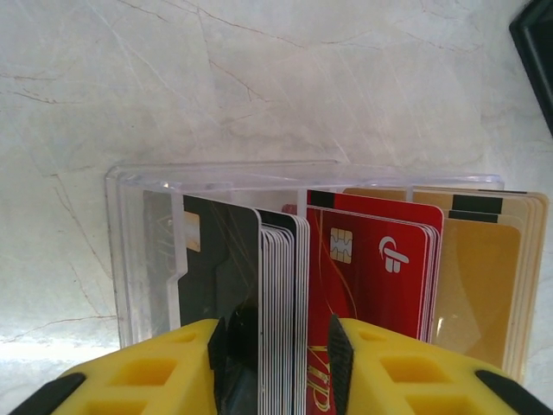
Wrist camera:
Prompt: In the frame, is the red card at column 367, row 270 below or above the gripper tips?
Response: In the frame, the red card at column 367, row 270 is above the gripper tips.

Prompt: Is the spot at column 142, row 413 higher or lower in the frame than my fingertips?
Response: The spot at column 142, row 413 is lower in the frame.

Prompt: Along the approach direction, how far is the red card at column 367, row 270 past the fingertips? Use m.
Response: Around 0.018 m to go.

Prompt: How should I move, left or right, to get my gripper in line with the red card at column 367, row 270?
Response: Going by the photo, right.

